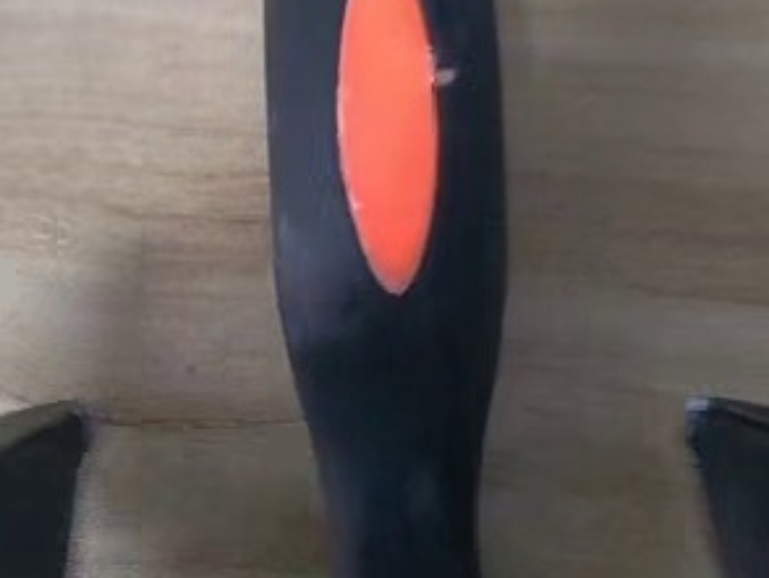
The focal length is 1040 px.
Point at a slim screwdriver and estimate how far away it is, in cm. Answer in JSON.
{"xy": [388, 173], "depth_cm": 10.7}
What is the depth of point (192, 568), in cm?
12.0
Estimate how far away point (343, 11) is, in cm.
10.8
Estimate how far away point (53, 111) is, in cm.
12.8
